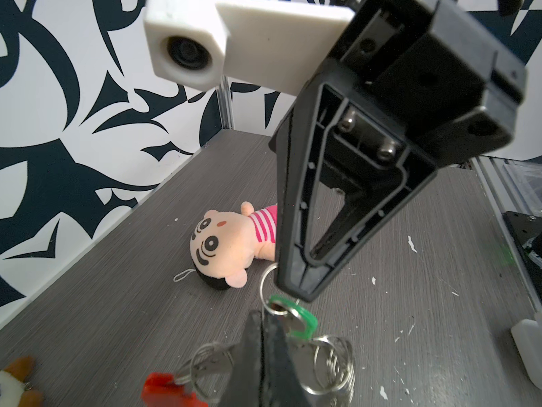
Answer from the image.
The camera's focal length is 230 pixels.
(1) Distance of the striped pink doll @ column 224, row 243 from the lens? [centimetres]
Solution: 32 centimetres
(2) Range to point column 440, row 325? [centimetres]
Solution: 33 centimetres
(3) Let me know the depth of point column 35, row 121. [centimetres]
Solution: 34 centimetres
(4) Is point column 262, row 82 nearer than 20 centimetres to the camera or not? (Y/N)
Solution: Y
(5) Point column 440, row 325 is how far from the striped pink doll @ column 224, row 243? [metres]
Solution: 0.32 metres
